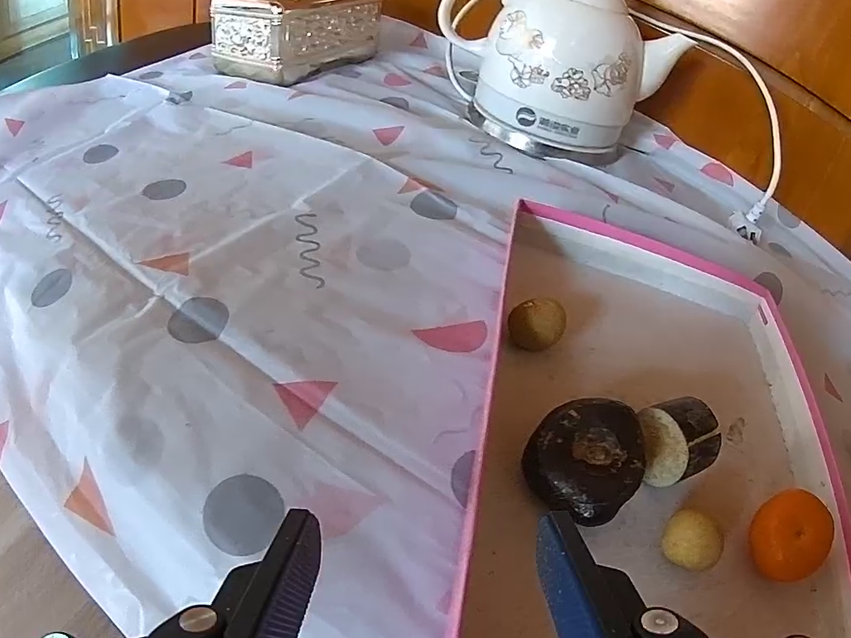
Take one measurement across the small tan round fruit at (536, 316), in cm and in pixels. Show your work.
Actual size ≈ 2.5 cm
Opposite edges: (536, 297), (536, 350)
Size in pixels = 350 − 297 = 53 px
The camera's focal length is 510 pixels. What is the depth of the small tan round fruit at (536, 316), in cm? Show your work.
Distance = focal length × actual size / size in pixels = 510 × 2.5 / 53 = 24.1 cm
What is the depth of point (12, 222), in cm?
25.1
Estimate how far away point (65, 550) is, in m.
0.171
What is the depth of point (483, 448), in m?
0.170
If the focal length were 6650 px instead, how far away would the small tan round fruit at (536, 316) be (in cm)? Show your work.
Distance = focal length × actual size / size in pixels = 6650 × 2.5 / 53 = 313.7 cm
